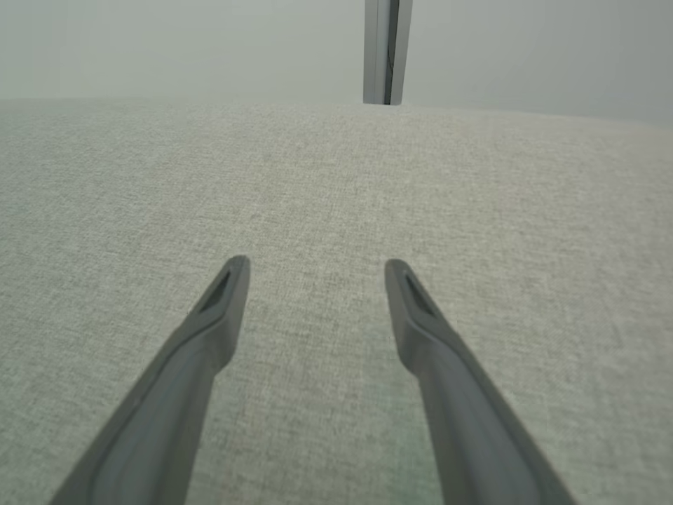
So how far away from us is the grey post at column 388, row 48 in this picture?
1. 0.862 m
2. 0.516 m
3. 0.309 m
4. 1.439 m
2. 0.516 m
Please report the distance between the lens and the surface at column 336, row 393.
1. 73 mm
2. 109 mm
2. 109 mm
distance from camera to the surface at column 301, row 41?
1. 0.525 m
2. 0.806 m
1. 0.525 m
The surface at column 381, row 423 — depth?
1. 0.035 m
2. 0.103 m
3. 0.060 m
2. 0.103 m
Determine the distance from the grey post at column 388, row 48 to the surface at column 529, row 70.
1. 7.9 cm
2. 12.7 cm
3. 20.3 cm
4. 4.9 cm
3. 20.3 cm
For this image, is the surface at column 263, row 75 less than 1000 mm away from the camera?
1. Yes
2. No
1. Yes
